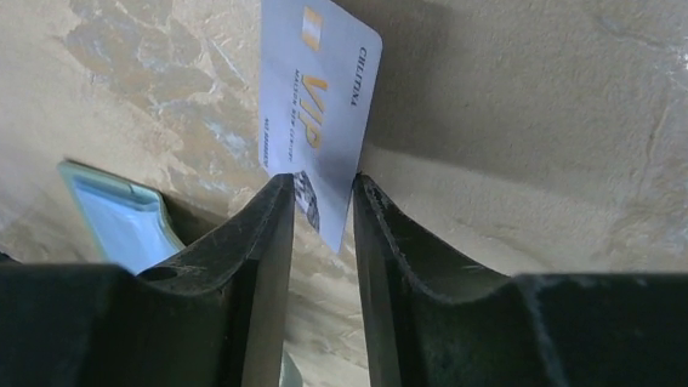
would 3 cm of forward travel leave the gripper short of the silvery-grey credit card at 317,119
Nope.
